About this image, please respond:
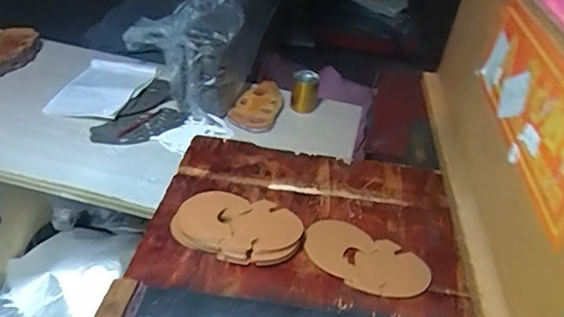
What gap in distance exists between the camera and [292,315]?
621 millimetres

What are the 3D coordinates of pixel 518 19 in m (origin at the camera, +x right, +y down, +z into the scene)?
(0.328, -0.192, 0.684)

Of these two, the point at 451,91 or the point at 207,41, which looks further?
the point at 207,41

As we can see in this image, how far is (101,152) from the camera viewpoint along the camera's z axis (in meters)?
1.134

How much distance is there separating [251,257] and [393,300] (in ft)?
0.649

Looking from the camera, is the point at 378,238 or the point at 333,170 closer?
the point at 378,238

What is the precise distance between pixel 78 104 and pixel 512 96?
1.001 m

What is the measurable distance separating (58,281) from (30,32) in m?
0.720

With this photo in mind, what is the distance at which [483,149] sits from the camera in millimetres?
708

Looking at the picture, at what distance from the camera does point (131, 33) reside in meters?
1.275

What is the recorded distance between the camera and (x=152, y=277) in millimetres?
665

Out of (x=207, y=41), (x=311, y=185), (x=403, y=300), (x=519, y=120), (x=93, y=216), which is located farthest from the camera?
(x=93, y=216)

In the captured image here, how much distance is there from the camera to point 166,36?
1.190m

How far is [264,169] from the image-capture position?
33.87 inches

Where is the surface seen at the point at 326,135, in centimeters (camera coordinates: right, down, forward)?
(11.6, -5.9, 128.1)

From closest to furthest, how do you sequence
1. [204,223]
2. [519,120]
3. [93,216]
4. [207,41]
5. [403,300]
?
[519,120] < [403,300] < [204,223] < [207,41] < [93,216]

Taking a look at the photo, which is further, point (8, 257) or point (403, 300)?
point (8, 257)

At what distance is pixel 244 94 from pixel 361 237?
2.211 feet

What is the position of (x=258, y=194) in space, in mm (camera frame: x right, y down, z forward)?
(-39, 59, 810)

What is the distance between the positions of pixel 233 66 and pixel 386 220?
0.646 metres

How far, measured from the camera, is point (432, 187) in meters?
0.824

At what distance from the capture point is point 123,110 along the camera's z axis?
1199 mm

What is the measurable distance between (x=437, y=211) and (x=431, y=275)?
0.160m
